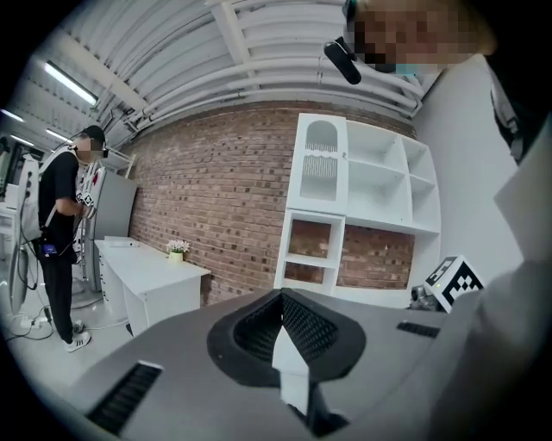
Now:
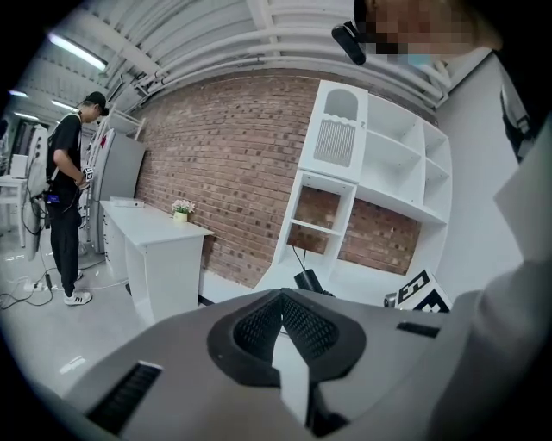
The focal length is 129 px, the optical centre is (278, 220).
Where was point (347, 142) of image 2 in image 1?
[330, 175]
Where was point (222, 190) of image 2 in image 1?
[215, 229]
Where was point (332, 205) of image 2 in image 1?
[324, 233]
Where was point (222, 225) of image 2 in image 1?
[218, 263]
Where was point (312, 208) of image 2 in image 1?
[305, 238]
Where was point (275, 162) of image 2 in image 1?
[264, 197]
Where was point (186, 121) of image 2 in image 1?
[175, 159]
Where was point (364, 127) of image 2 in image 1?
[345, 157]
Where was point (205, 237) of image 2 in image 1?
[202, 277]
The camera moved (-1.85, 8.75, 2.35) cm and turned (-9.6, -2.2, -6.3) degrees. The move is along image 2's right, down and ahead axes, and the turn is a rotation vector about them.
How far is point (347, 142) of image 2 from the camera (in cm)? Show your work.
Match in image 1: (330, 175)
Lens distortion: too large to triangulate
Depth by eye ≈ 53.2 cm
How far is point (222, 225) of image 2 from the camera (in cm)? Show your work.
Match in image 1: (218, 263)
Lens distortion: small
Corrected for the turn = (218, 263) rotated by (9.6, 2.2, 6.3) degrees = (223, 233)
Parallax in y = 233 − 225 = 8 px, too small to triangulate
Depth by eye ≈ 99.7 cm
